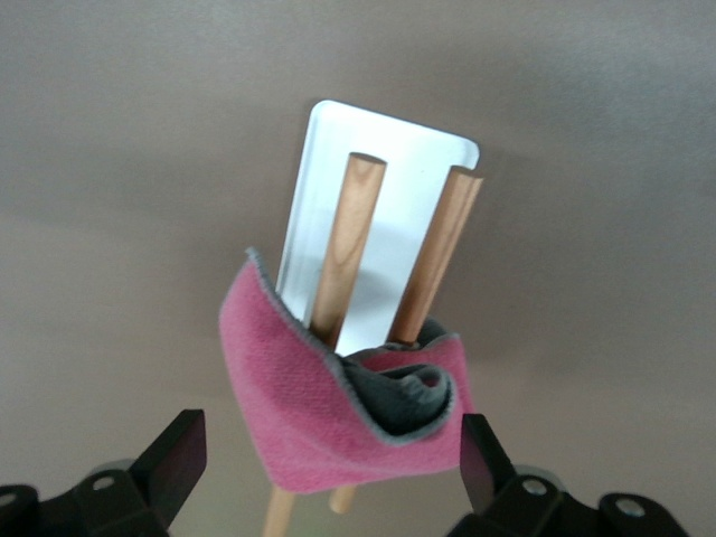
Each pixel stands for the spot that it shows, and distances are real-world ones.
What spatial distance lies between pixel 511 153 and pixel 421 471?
19.8 centimetres

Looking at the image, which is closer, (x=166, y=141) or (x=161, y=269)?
(x=166, y=141)

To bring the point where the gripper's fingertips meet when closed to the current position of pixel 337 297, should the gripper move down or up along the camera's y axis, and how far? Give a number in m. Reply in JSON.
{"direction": "up", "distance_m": 0.052}

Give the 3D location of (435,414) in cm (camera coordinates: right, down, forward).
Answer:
(2.9, 5.5, 17.0)

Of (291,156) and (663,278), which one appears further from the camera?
(663,278)

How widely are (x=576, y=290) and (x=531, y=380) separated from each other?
91 mm

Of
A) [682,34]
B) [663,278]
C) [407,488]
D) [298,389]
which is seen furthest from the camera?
[407,488]

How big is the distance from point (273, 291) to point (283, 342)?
0.02m

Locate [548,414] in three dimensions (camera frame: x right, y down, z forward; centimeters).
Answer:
(16.6, 12.5, 38.3)

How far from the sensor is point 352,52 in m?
0.25

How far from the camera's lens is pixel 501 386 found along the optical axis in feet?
1.21

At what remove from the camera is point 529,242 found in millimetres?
305

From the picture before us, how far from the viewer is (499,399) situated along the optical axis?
376mm

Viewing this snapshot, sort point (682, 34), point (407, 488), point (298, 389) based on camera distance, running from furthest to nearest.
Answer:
point (407, 488)
point (682, 34)
point (298, 389)

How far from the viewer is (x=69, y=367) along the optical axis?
0.37m

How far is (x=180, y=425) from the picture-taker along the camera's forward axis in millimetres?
138

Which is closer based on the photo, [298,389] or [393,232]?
[298,389]

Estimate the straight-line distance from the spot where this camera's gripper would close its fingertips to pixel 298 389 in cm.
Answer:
2.4

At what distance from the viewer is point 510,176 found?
28.4cm

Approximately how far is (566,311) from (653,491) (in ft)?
0.82

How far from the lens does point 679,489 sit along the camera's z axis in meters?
0.42

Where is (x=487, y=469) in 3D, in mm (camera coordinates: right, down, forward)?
(34, 53, 117)

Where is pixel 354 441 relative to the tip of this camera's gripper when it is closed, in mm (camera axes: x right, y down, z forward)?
(7, 4, 6)

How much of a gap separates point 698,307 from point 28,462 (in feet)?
2.04

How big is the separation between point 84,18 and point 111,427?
34.1cm

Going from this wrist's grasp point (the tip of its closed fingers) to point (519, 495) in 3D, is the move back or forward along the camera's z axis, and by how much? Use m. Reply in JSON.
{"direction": "back", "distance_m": 0.061}

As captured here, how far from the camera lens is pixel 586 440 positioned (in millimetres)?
397
